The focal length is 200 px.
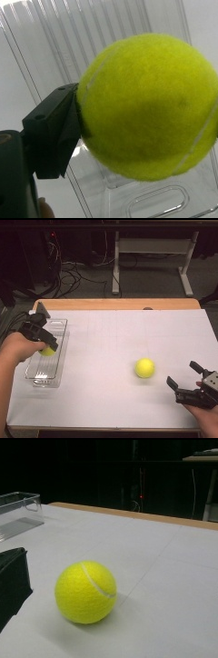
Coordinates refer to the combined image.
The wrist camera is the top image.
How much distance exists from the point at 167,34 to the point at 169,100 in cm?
14.4

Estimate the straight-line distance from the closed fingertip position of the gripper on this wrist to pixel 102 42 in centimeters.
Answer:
9.9

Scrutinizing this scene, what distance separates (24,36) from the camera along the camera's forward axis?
18.2cm

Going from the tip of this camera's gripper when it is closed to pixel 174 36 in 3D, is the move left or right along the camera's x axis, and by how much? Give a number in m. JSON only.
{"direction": "right", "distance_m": 0.043}

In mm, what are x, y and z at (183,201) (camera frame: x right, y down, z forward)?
(89, 111, 224)

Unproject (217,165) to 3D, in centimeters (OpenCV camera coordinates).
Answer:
(12.7, 6.7, 21.5)

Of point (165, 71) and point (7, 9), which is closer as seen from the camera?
point (165, 71)

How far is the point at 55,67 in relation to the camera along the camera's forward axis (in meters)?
0.188

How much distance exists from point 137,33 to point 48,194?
18.7 cm

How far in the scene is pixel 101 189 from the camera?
8.57 inches

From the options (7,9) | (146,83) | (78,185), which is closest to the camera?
(146,83)

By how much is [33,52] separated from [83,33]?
0.154 feet

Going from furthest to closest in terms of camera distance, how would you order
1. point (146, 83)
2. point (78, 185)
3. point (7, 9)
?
point (78, 185)
point (7, 9)
point (146, 83)

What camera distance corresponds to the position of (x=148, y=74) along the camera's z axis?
62mm

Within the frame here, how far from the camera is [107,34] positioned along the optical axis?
0.181 m

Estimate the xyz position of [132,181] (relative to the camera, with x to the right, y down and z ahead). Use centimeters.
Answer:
(2.6, 8.1, 21.6)

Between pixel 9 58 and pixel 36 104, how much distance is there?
1.78 inches

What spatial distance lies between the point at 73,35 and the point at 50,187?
15.5cm

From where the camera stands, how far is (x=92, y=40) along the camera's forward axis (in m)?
0.183

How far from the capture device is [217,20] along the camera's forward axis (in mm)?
179

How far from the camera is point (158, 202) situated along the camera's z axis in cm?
22.3

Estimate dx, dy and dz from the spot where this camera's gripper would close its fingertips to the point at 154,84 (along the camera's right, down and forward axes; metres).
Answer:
(-0.006, -0.003, -0.045)

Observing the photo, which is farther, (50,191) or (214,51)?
(50,191)

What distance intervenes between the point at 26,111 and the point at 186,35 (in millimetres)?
169

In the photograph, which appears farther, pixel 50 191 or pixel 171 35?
pixel 50 191

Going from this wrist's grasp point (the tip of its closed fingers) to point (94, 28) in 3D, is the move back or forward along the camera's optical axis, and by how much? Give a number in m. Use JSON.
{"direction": "forward", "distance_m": 0.075}

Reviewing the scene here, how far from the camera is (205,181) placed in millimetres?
219
